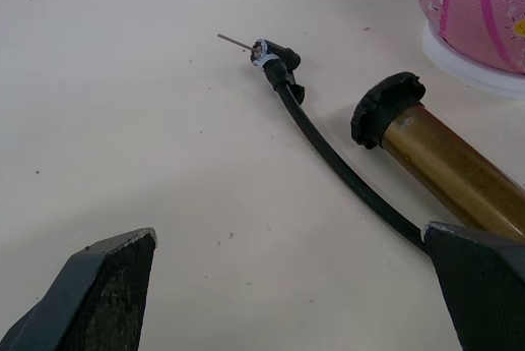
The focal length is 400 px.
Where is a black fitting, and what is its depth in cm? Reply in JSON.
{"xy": [400, 92], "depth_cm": 20.5}
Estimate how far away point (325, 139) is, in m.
0.217
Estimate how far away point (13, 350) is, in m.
0.058
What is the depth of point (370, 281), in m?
0.162
